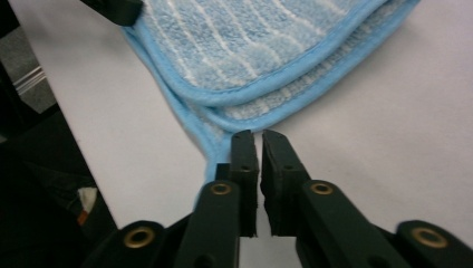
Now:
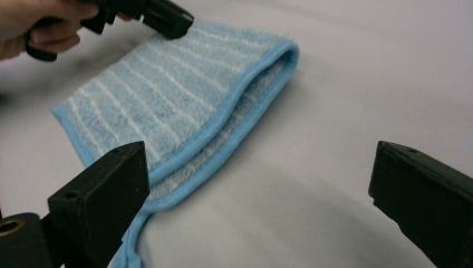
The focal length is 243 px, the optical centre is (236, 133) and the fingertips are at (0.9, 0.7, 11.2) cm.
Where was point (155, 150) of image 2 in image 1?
[250, 66]
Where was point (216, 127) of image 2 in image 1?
[324, 54]
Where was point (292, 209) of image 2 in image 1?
[396, 154]
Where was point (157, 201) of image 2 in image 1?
[245, 122]
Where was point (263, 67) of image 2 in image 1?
out of view
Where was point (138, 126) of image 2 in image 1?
[225, 41]
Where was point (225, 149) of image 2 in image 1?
[326, 81]
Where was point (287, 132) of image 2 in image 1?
[392, 74]
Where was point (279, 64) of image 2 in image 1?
out of view
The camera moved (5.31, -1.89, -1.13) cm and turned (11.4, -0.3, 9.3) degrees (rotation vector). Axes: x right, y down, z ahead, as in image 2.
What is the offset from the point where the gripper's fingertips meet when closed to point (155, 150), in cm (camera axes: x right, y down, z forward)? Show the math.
Match in image 1: (250, 66)
Lens distortion: small
Corrected for the turn = (250, 66) rotated by (-11.4, 0.3, -9.3) degrees = (244, 114)
Disparity in x = 244 - 155 = 89 px
Pixels from centre = 244 - 236 = 8 px
Depth = (focal length * move right - pixels from centre * move ahead) / disparity = (243 * 5.31 - 8 * (-1.13)) / 89 = (1290.33 - (-9.04)) / 89 = 1299.37 / 89 = 14.6 cm
Right of the camera = (x - centre x) * depth / focal length = (155 - 236) * 14.6 / 243 = -4.9 cm
Down from the camera = (y - centre y) * depth / focal length = (150 - 133) * 14.6 / 243 = 1.0 cm
Offset = (right, down, depth) - fingertips = (-4.9, 1.0, 14.6) - (0.9, 0.7, 11.2) = (-5.8, 0.3, 3.4) cm
Between the fingers? no
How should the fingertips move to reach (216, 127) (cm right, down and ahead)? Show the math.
Match in image 1: (324, 54)
Lens distortion: small
Corrected for the turn = (324, 54) rotated by (-11.4, 0.3, -9.3) degrees = (312, 92)
Disparity in x = 312 - 216 = 96 px
Pixels from centre = 312 - 236 = 76 px
Depth = (focal length * move right - pixels from centre * move ahead) / disparity = (243 * 5.31 - 76 * (-1.13)) / 96 = (1290.33 - (-85.88)) / 96 = 1376.21 / 96 = 14.3 cm
Right of the camera = (x - centre x) * depth / focal length = (216 - 236) * 14.3 / 243 = -1.2 cm
Down from the camera = (y - centre y) * depth / focal length = (127 - 133) * 14.3 / 243 = -0.4 cm
Offset = (right, down, depth) - fingertips = (-1.2, -0.4, 14.3) - (0.9, 0.7, 11.2) = (-2.1, -1.1, 3.1) cm
Between the fingers? no
